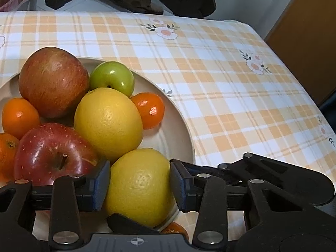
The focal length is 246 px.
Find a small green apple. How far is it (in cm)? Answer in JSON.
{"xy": [111, 81], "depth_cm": 22.5}
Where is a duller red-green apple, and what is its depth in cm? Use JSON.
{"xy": [54, 81], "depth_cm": 19.6}
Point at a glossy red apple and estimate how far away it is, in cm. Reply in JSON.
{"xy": [54, 153], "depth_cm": 14.8}
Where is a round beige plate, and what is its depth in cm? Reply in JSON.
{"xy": [175, 128], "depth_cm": 24.4}
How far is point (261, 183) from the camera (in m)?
0.092
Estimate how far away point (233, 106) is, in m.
0.318
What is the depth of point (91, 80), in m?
0.229
